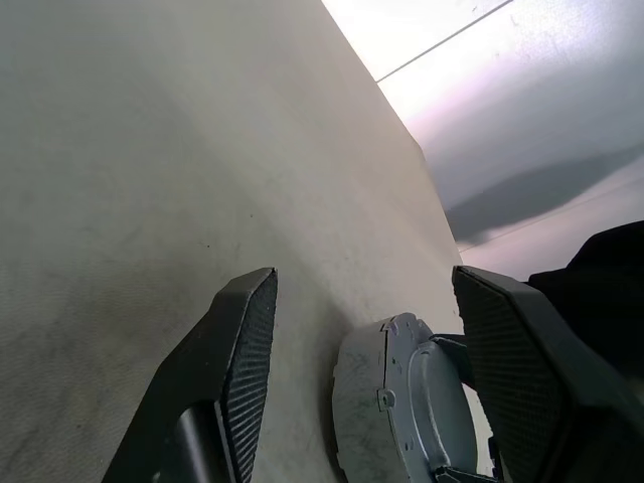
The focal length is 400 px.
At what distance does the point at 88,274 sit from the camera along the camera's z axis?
91 millimetres

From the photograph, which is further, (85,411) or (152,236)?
(152,236)

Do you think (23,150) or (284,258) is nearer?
(23,150)

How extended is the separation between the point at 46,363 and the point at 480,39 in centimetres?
74.5

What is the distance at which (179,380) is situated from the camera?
61 millimetres

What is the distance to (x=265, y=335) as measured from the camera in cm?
8.9

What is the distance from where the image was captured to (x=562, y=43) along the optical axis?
64.6 cm

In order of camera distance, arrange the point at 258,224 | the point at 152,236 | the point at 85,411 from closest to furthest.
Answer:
the point at 85,411 → the point at 152,236 → the point at 258,224

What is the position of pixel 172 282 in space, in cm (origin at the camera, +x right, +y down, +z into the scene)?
(-4.2, 1.1, 11.0)

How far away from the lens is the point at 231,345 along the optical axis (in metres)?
0.07

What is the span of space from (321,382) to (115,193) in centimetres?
10.3

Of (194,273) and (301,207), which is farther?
(301,207)

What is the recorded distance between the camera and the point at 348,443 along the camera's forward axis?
0.14m

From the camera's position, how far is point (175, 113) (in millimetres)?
146

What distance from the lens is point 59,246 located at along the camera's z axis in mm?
88

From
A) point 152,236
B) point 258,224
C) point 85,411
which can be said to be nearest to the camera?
point 85,411

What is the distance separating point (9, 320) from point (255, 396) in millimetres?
49

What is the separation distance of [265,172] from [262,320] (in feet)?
0.37

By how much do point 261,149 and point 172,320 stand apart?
0.365ft

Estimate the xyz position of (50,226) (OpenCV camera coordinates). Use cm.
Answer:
(-6.1, -0.4, 8.8)

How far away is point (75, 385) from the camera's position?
7.9cm

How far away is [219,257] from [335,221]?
0.11m

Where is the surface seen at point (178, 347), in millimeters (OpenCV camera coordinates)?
(-24, 18, 67)
